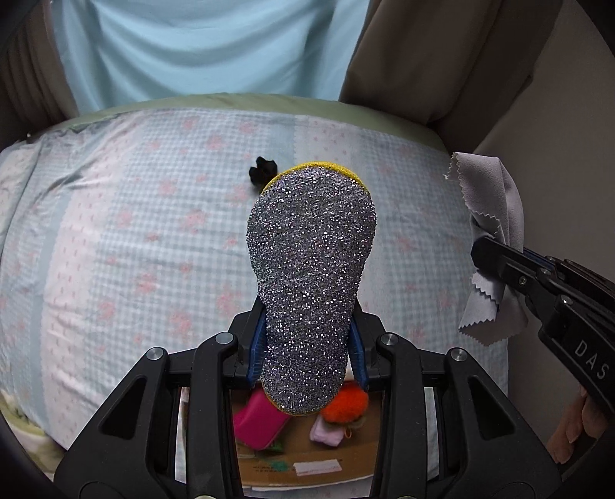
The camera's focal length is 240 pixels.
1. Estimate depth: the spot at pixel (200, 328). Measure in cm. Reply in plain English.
Approximately 34.2cm.
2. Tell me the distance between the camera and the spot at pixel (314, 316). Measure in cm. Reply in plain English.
It's 8.2cm away.
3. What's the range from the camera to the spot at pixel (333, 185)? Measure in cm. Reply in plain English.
I'd estimate 9.1cm.
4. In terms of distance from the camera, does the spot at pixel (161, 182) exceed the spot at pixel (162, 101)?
No.
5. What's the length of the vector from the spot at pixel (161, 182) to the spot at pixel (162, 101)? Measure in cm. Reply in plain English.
Looks like 34.5cm.
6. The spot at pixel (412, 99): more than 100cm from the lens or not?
No.
